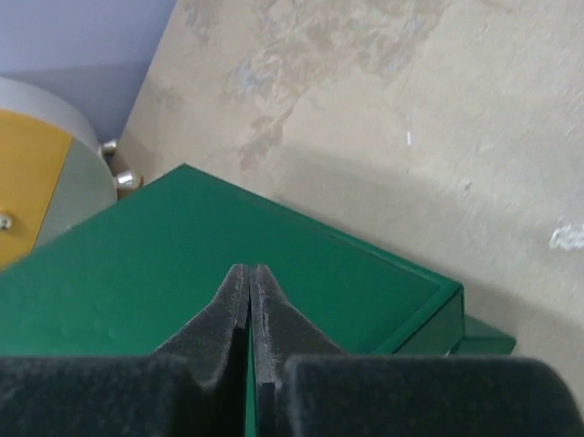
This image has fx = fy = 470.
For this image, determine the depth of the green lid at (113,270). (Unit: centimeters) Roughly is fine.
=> approx. 26 cm
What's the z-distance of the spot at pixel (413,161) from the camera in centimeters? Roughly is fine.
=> approx. 30 cm
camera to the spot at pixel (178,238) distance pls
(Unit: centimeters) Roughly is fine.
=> approx. 27 cm
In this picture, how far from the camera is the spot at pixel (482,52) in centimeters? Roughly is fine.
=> approx. 28 cm
